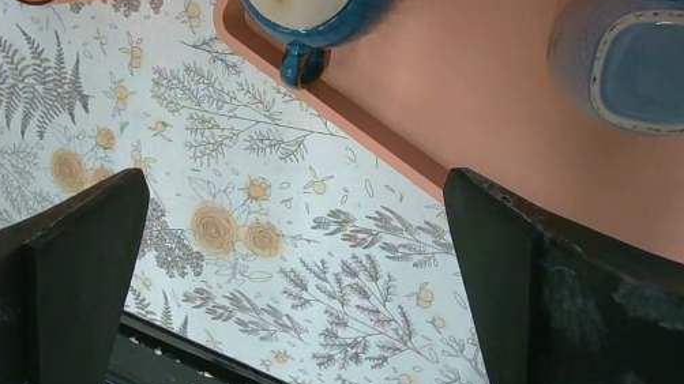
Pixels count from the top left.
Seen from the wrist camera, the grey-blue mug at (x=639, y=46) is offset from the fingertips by 12.0 centimetres to the right.
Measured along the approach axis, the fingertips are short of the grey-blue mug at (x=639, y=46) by 5.4 centimetres.
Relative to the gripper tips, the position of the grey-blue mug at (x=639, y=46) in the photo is higher.
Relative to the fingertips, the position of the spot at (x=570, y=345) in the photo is lower.
